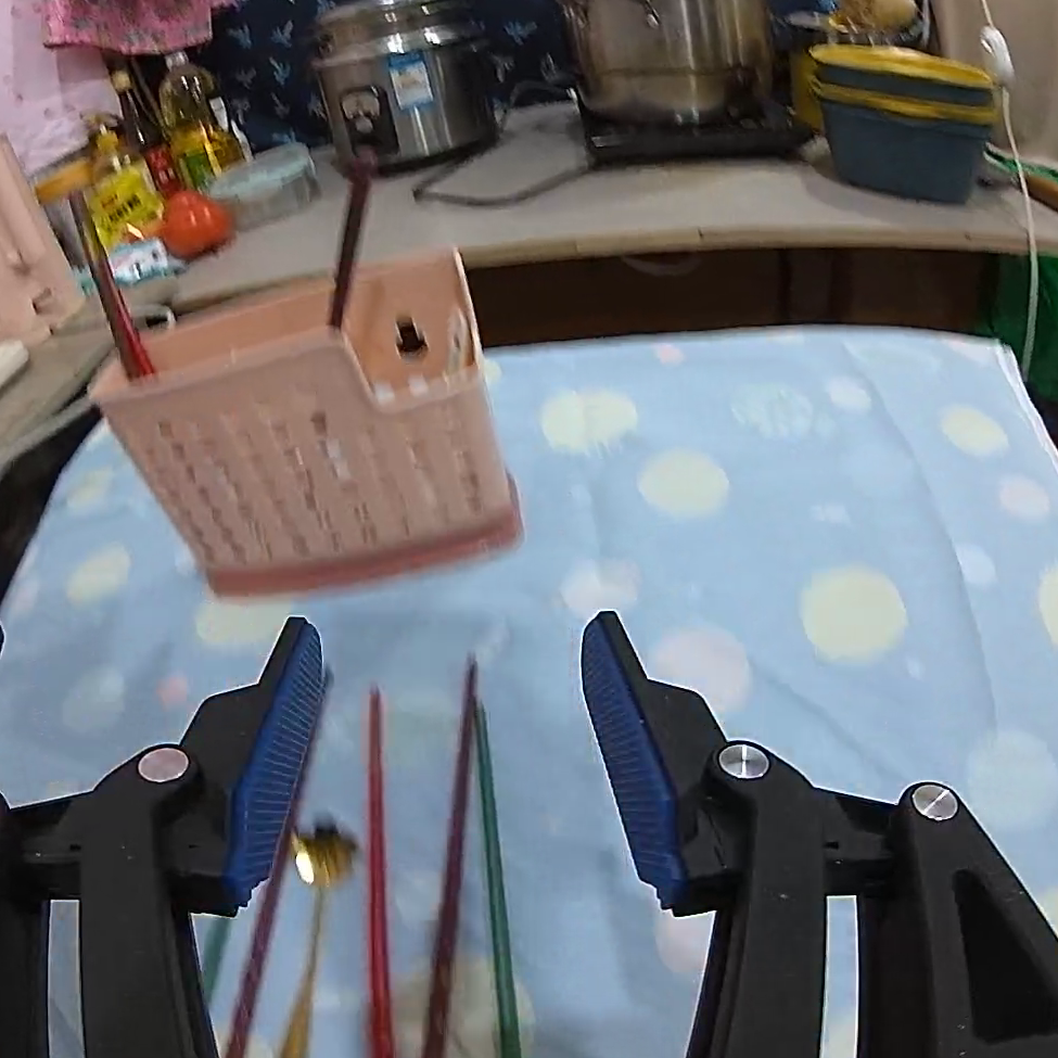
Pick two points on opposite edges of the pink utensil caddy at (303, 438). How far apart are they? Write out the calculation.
Physical size ≈ 15.7 cm
Edges: (270, 296), (338, 585)
Size in pixels = √((338 - 270)² + (585 - 296)²) = 297 px
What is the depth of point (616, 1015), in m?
0.170
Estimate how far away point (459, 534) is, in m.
0.349
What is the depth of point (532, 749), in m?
0.263
